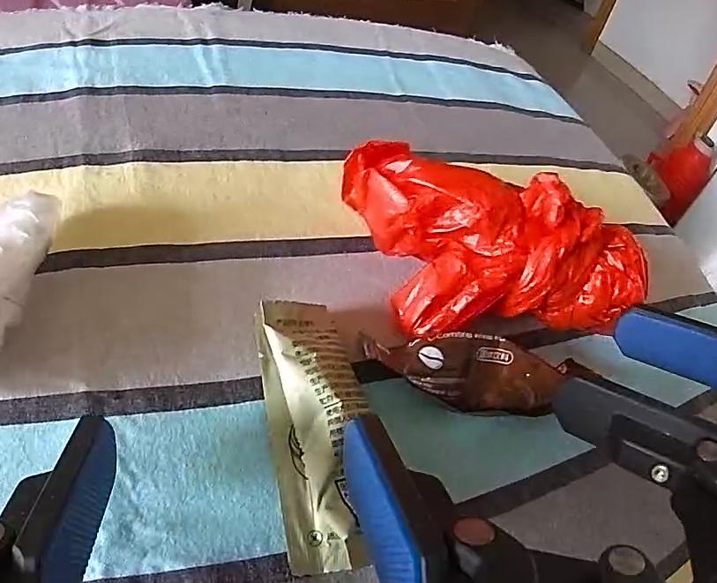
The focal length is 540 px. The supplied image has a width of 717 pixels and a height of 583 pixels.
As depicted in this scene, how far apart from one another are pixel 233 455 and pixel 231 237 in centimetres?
8.0

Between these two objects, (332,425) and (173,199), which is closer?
(332,425)

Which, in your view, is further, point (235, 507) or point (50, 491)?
point (235, 507)

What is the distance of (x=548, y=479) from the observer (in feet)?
0.547

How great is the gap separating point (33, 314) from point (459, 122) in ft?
0.783

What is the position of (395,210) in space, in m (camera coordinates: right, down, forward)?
(0.012, -0.026, 0.173)

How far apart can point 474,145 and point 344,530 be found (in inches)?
8.61

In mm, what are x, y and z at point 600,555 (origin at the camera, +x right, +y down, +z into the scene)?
(86, 86, 155)

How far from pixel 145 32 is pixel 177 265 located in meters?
0.174

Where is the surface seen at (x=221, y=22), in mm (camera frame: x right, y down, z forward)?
(-75, -161, 287)

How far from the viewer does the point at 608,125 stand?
181.0 cm

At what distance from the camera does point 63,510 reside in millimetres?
76

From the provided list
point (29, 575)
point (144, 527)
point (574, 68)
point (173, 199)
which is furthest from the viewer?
point (574, 68)

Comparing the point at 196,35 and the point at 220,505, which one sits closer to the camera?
the point at 220,505

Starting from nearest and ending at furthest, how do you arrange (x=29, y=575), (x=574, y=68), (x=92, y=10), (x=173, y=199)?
(x=29, y=575), (x=173, y=199), (x=92, y=10), (x=574, y=68)

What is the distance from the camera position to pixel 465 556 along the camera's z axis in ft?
0.251

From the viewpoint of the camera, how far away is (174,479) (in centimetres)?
12.7

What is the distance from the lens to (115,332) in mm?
147

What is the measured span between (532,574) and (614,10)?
9.198 feet

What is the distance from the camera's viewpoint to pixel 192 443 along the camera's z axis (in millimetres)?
135

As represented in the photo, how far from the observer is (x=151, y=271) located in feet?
0.540

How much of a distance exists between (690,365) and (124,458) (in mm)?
173

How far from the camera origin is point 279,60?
27.6cm
